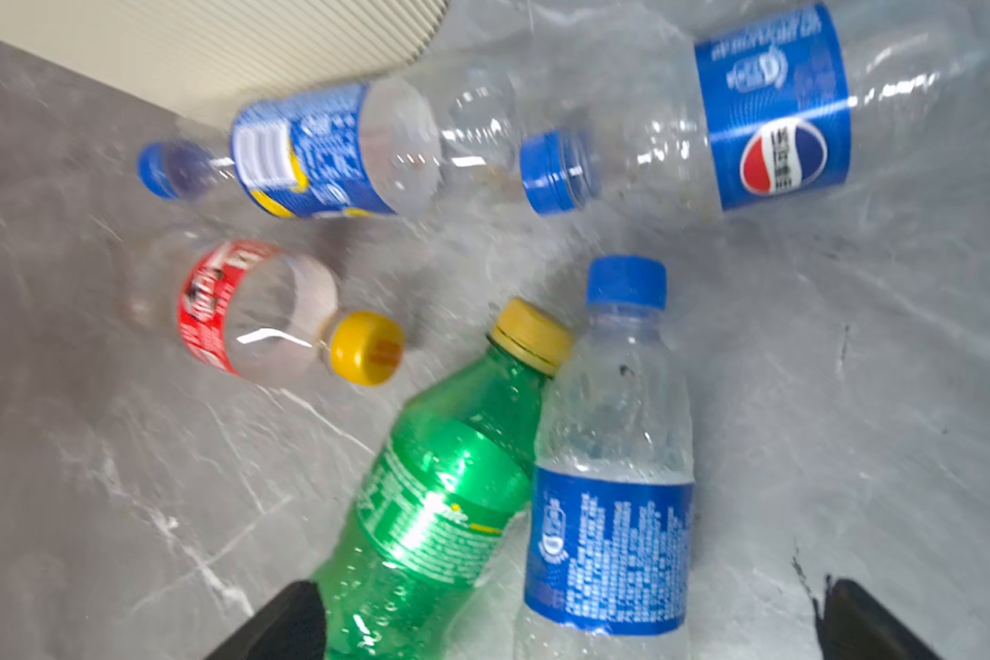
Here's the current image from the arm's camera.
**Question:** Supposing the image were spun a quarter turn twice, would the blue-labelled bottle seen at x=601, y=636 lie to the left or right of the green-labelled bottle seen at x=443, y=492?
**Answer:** left

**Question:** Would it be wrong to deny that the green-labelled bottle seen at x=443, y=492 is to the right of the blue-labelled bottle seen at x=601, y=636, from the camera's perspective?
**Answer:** no

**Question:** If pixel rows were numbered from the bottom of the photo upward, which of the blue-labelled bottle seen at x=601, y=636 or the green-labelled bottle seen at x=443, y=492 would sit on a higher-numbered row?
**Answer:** the green-labelled bottle

